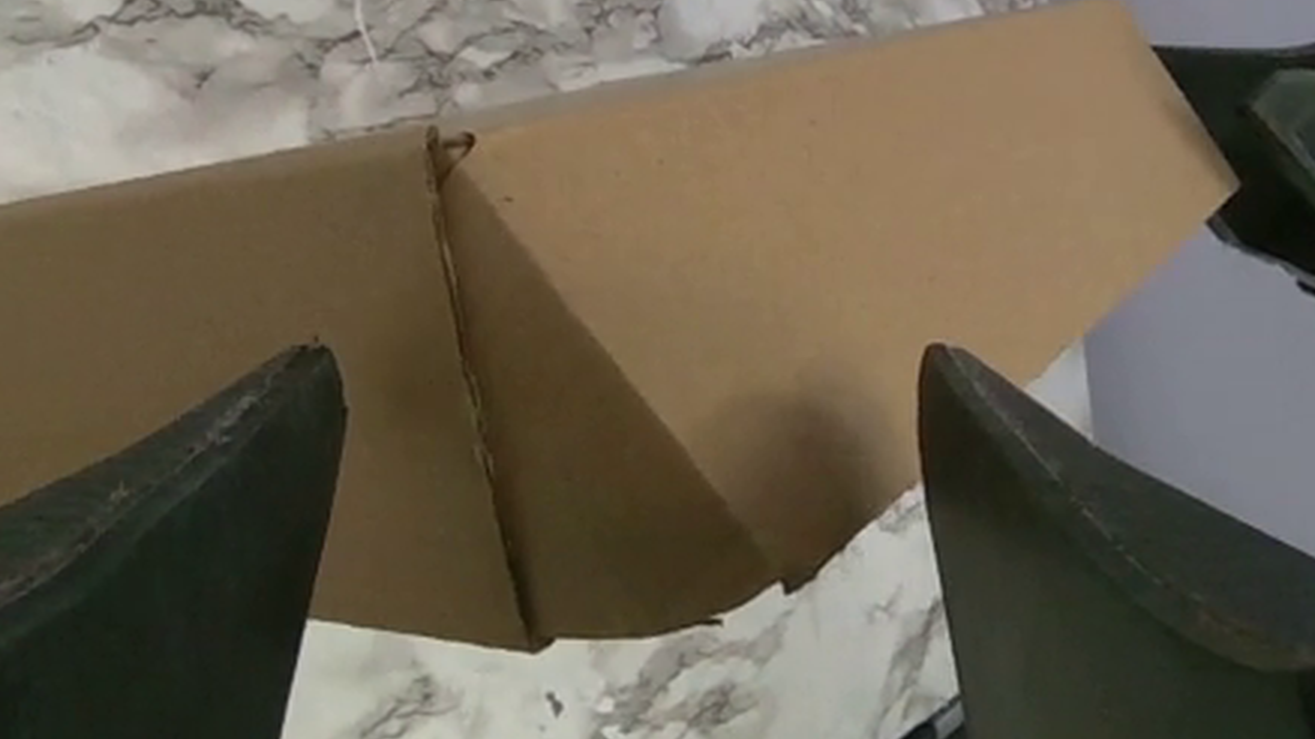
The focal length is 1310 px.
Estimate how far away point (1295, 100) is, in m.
0.316
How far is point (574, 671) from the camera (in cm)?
41.8
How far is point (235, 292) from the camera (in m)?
0.170
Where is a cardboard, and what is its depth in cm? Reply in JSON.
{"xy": [625, 280], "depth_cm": 15.2}
